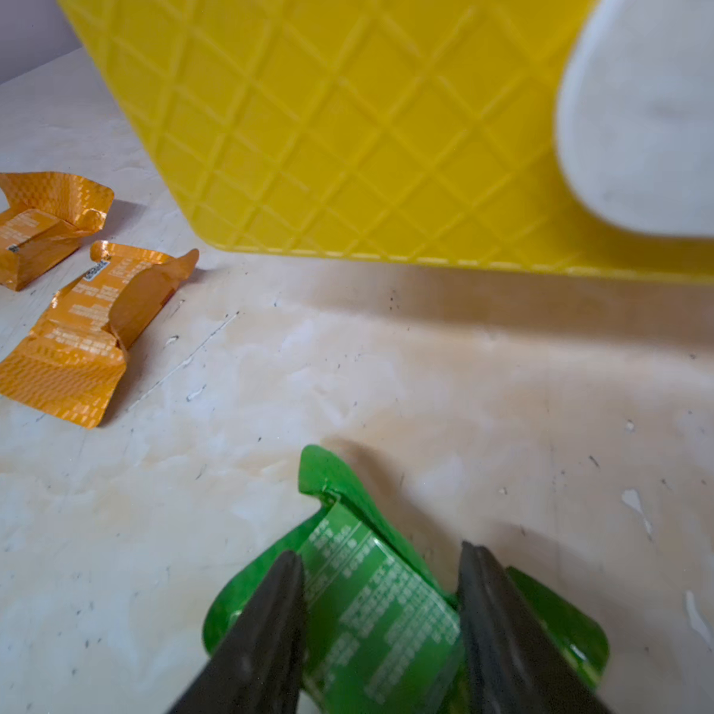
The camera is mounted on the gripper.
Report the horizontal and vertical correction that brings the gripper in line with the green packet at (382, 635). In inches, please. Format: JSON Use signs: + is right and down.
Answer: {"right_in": 0.0, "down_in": 0.4}
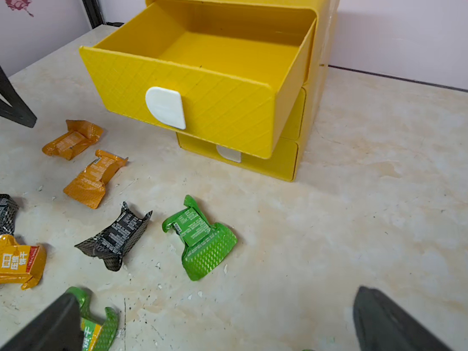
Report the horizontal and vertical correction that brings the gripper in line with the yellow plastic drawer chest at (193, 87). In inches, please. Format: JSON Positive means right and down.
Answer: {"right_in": -0.9, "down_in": -1.0}
